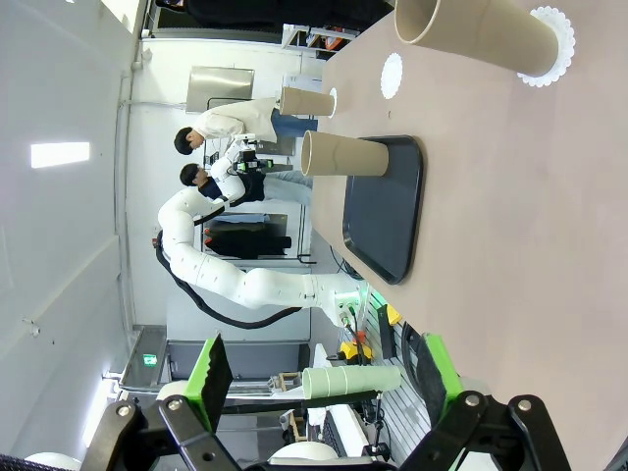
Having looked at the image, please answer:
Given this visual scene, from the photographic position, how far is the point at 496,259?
386mm

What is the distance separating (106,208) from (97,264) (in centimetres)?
68.1

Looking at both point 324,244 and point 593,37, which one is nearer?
point 593,37

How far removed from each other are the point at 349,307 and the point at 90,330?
3205 mm

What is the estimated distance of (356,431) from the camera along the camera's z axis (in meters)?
1.019

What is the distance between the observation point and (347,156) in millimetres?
636

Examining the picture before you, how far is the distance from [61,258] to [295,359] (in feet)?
11.815

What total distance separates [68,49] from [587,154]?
3.259 m

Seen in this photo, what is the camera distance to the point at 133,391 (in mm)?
3258

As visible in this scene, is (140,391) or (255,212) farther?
(255,212)

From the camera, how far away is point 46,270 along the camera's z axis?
2209 millimetres

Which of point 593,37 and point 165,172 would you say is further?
point 165,172

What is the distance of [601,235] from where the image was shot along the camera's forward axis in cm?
24.3

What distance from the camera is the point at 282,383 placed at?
359.0 cm

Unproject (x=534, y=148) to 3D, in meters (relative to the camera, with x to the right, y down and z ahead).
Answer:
(0.228, -0.102, 0.322)

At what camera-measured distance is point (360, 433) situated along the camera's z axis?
1008mm

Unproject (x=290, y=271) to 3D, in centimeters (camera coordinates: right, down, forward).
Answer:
(-37.1, 34.7, 465.3)

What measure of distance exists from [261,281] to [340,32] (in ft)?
8.922

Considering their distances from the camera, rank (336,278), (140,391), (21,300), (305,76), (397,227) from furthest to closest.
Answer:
(305,76) > (140,391) > (21,300) > (336,278) > (397,227)

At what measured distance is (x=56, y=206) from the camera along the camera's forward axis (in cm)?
233.1

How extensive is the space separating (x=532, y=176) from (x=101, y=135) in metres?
3.875

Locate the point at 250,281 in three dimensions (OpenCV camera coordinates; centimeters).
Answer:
(-20.8, 11.0, 106.5)

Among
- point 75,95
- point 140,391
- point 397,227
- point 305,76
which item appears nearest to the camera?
point 397,227
